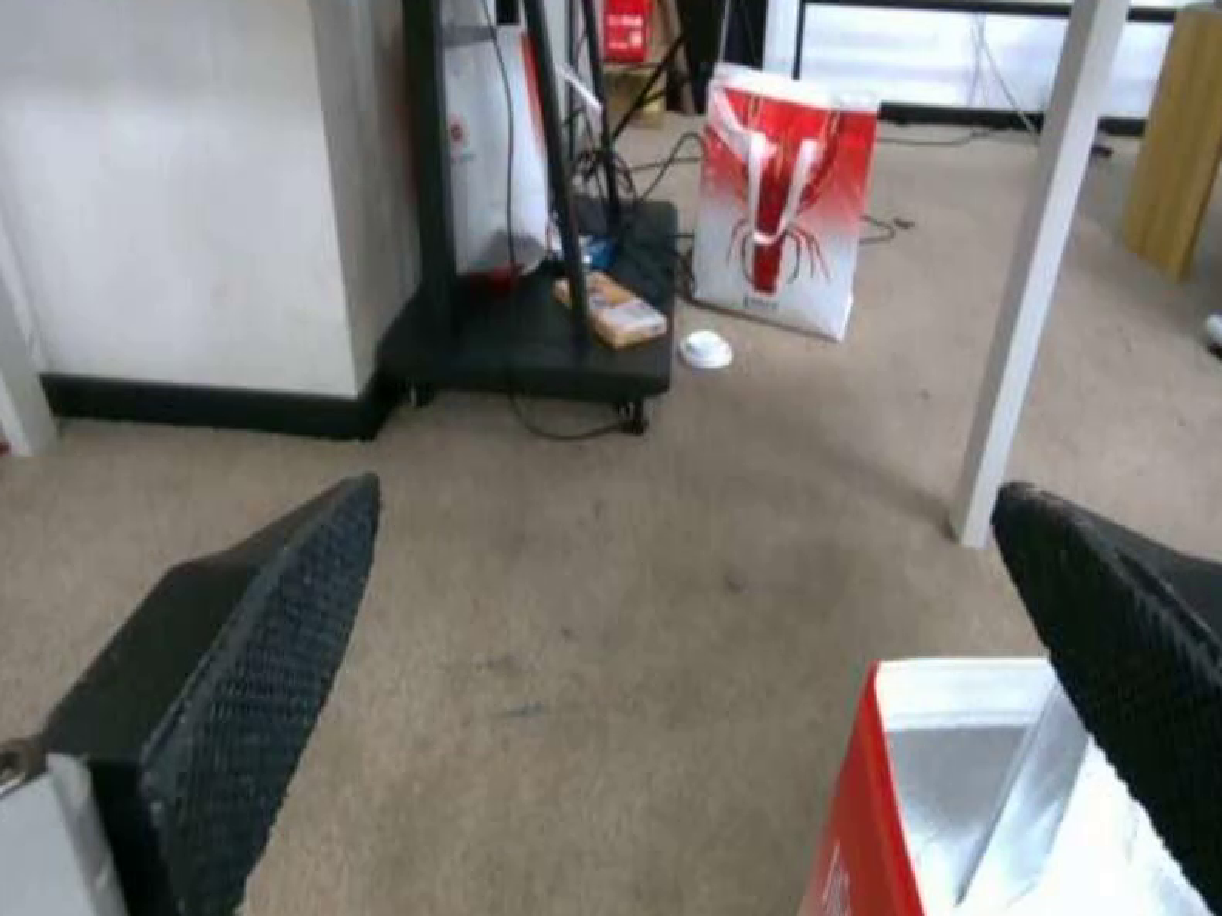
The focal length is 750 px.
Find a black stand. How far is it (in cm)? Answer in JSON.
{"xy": [465, 334], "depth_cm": 108.3}
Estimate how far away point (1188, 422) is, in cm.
114.9
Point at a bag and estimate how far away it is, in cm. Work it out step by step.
Location: (790, 149)
Opposite edges: (702, 191), (862, 213)
Size in the image = sqrt((862 - 702)**2 + (213 - 191)**2) = 162 px
Actual size ~ 27.3 cm
Depth = focal length * actual size / size in the image = 750 * 27.3 / 162 = 126.4 cm
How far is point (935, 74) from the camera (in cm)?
262.5
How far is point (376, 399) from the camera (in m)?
1.030
